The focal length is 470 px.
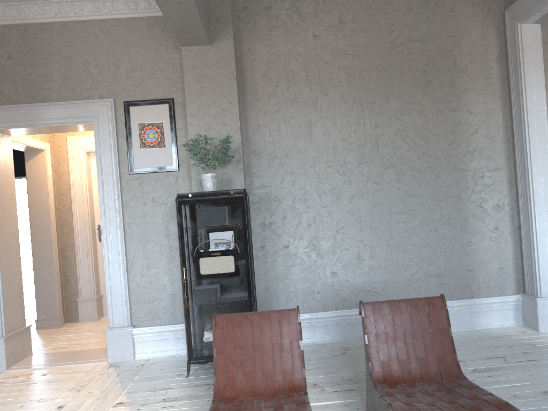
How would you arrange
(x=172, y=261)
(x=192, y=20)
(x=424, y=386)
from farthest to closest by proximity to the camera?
(x=172, y=261)
(x=192, y=20)
(x=424, y=386)

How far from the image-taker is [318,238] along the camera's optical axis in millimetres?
4449

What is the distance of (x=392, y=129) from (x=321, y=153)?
705 mm

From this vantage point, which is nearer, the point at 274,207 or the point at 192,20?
the point at 192,20

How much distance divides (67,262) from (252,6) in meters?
3.99

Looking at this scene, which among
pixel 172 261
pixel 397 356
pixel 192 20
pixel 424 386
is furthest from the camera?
pixel 172 261

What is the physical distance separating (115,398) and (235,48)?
10.2 ft

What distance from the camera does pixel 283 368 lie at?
2.62 m

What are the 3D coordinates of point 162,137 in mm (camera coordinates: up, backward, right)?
(630, -4380, -1220)

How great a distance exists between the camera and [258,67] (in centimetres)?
442

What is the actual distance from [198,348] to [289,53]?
9.02ft

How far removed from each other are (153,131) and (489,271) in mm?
3431

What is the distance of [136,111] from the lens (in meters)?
4.37

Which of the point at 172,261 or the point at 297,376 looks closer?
the point at 297,376

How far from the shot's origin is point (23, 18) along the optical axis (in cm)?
432

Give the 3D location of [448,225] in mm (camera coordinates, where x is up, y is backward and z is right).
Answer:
(-186, -4507, 1462)

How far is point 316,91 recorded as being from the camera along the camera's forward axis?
445cm

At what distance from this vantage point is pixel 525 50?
167 inches

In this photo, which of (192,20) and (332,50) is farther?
(332,50)

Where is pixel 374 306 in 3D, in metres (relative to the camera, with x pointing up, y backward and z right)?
(-0.59, -2.75, 0.47)

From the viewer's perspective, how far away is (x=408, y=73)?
4.49 m

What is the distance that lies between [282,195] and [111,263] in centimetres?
169

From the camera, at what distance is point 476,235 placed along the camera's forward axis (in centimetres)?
452
